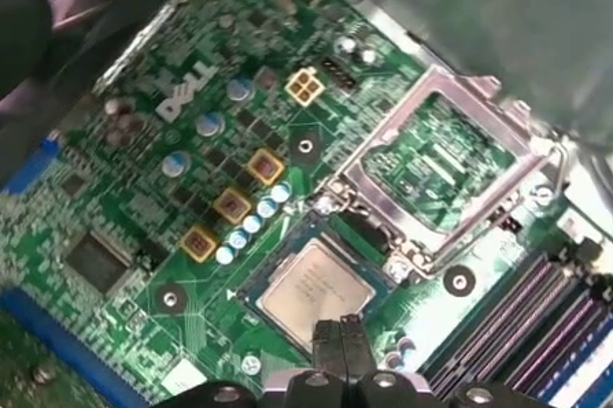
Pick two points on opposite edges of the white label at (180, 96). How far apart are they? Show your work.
True size: about 2.5 cm
Edge pixels: (162, 118), (207, 66)
Size in the image = sqrt((207 - 162)^2 + (118 - 66)^2) = 69 px
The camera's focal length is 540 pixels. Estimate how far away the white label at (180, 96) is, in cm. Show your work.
Depth = focal length * true size / size in the image = 540 * 2.5 / 69 = 19.6 cm
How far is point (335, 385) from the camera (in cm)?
10.9
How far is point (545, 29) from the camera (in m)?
0.12
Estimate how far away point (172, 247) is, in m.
0.20
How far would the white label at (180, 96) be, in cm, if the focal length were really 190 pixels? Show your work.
Depth = focal length * true size / size in the image = 190 * 2.5 / 69 = 6.9 cm
